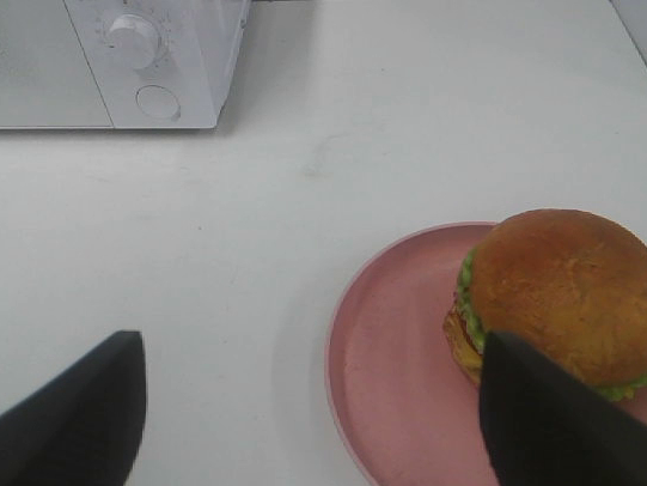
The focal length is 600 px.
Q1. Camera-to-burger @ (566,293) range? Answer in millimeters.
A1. 294mm

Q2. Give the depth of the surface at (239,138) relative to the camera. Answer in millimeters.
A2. 537mm

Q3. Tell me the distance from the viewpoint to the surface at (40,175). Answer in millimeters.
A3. 515mm

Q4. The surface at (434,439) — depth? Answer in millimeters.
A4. 353mm

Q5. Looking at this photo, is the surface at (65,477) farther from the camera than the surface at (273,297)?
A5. No

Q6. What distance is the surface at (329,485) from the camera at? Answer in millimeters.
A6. 343mm

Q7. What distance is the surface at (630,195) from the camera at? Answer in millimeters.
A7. 475mm

